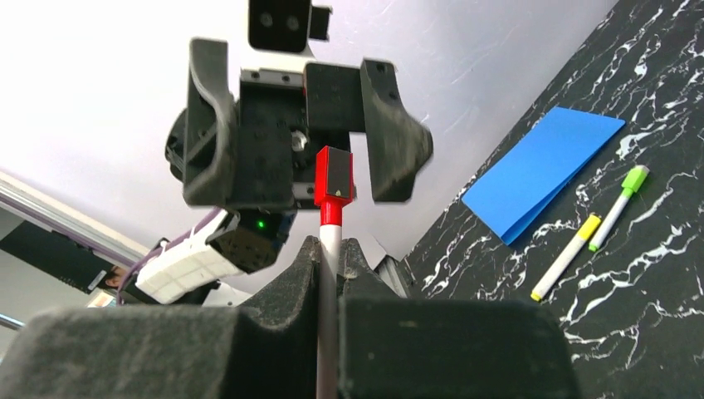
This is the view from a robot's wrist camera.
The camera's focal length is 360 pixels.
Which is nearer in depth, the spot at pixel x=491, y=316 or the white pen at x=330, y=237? The spot at pixel x=491, y=316.
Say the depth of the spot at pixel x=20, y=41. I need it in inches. 23.2 in.
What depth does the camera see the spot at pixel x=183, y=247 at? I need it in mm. 414 mm.
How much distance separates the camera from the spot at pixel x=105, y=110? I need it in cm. 64.0 cm.
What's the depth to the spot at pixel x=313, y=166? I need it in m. 0.237 m.
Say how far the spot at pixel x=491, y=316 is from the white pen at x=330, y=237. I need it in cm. 10.6 cm.
